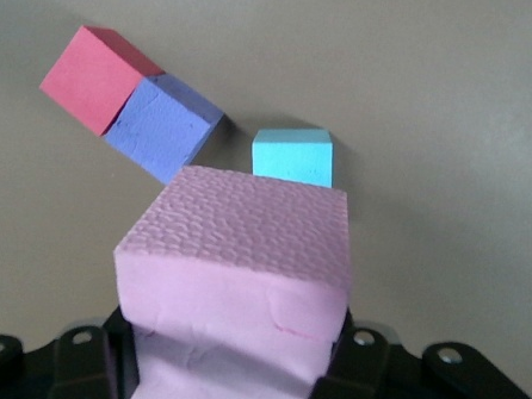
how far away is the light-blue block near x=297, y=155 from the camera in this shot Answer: About 34.2 cm
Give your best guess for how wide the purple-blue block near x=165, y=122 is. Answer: About 6.5 cm
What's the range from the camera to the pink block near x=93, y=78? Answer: About 34.3 cm
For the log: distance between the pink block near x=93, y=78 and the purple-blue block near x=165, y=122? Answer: About 6.3 cm
